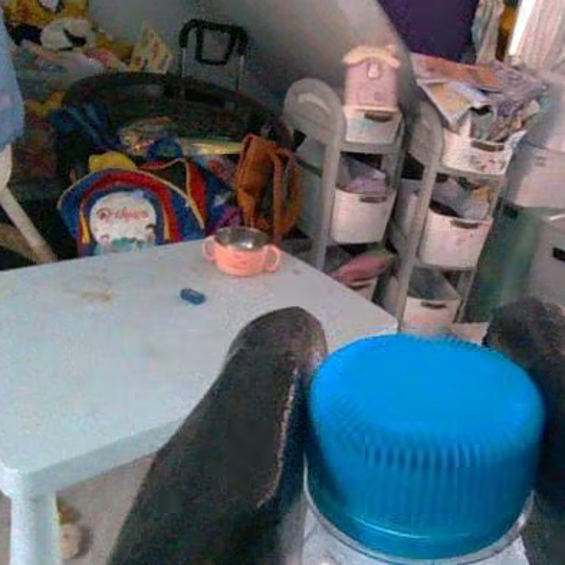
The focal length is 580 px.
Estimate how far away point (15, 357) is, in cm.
81.8
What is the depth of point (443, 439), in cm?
6.5
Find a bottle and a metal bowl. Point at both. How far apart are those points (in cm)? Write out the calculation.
Bottle: at (427, 427), depth ≈ 6.7 cm
Metal bowl: at (239, 237), depth ≈ 117.6 cm
Offset across the image ≈ 29.5 cm
Depth offset = 117.6 - 6.7 = 110.9 cm
Straight-line distance = √(offset across the image² + depth offset²) = √(29.5² + 110.9²) = 114.8 cm
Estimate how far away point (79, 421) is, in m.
0.73
